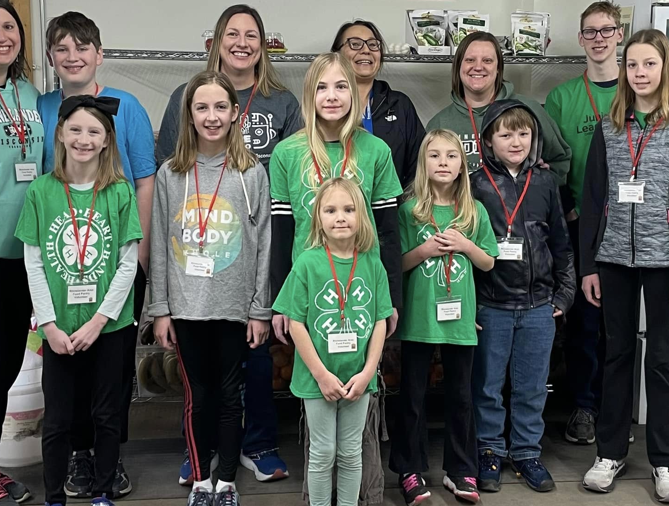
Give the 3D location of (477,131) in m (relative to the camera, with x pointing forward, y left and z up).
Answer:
(2.97, -0.52, 0.45)

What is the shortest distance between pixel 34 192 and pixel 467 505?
1723 mm

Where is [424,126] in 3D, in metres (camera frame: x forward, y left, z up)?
(4.12, -0.46, 0.64)

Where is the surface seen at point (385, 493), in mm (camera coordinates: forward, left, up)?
(2888, -181, -844)

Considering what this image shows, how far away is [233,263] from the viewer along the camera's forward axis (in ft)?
8.41

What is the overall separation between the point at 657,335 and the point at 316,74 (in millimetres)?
1462

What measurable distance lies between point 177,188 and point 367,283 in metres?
0.68

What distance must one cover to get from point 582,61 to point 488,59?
0.96m

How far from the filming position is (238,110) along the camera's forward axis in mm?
2598

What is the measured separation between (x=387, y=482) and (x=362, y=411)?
0.66 metres

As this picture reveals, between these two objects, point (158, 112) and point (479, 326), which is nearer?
point (479, 326)

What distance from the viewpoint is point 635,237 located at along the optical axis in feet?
9.00

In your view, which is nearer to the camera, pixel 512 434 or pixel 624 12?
pixel 512 434

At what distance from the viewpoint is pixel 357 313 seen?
2399mm

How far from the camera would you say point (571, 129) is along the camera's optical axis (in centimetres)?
327

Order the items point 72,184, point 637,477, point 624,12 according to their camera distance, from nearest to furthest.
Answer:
point 72,184 < point 637,477 < point 624,12

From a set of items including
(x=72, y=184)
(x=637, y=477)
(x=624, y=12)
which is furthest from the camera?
(x=624, y=12)

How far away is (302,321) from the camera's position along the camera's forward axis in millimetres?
2397

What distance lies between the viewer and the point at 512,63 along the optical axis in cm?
397

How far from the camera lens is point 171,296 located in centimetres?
259

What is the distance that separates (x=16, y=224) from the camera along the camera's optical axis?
2.64 meters

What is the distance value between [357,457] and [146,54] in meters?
2.06
